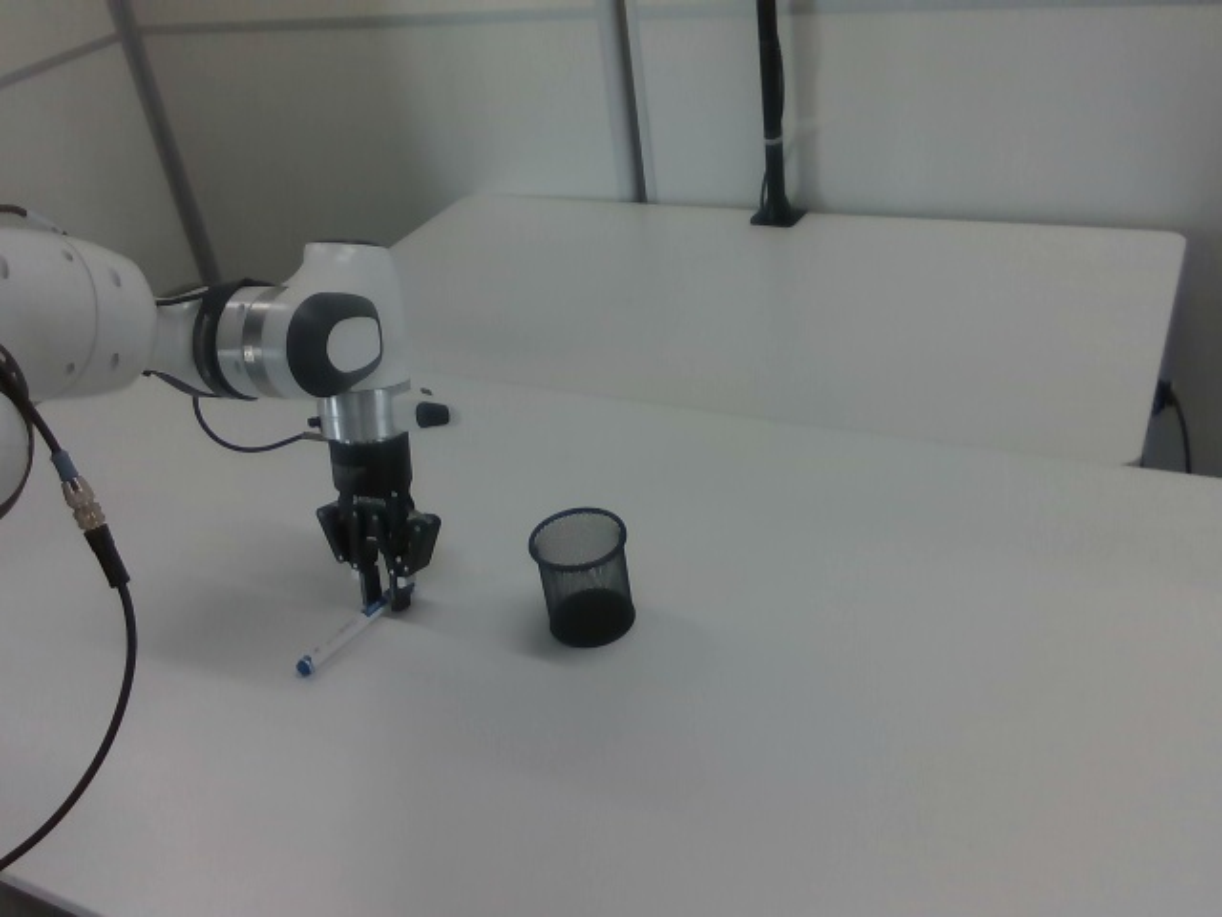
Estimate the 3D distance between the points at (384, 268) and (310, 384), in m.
0.144
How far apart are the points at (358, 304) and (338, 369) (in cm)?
6.5
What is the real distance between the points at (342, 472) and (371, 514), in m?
0.051
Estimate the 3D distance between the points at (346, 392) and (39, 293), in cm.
36.6
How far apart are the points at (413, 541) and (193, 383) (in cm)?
24.5
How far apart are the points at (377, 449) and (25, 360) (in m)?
0.400
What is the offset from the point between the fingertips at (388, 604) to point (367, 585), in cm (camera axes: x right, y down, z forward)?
-2.0, -2.0, -0.5
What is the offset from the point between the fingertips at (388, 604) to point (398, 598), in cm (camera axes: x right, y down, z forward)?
1.4, -0.9, -2.3
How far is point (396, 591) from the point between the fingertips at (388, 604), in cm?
3.4
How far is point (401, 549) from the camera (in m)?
1.125
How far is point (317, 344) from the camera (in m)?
0.955
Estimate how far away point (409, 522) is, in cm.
110.4
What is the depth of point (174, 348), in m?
0.974
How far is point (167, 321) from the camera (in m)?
0.963
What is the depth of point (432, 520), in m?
1.101
